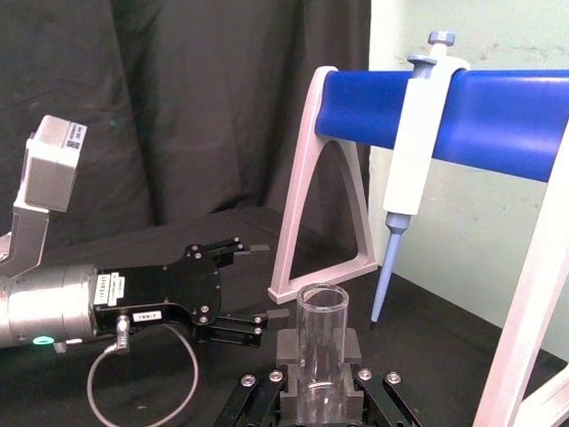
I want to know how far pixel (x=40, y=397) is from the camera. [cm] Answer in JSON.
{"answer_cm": 36.9}
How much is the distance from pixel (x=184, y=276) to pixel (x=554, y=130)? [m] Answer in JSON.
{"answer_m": 0.286}
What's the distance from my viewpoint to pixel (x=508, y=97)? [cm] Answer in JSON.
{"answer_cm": 27.1}
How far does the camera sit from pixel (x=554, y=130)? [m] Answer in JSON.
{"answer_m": 0.246}
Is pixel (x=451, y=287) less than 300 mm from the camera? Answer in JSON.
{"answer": false}
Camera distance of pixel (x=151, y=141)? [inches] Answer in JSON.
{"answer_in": 27.9}
